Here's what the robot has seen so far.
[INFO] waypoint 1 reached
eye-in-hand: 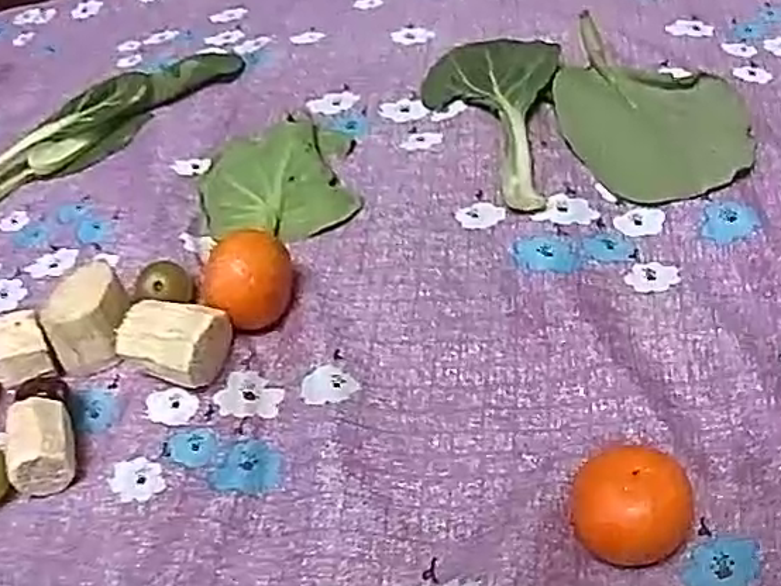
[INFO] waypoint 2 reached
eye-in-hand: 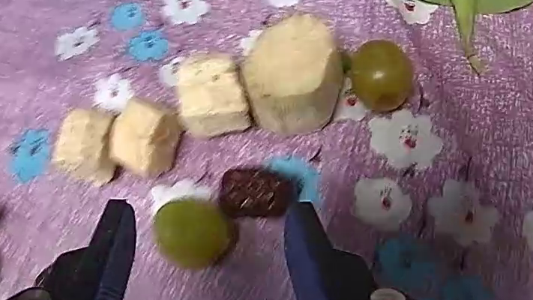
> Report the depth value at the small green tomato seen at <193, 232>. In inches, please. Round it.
6 inches
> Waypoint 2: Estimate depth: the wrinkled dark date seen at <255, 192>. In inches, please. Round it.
6 inches
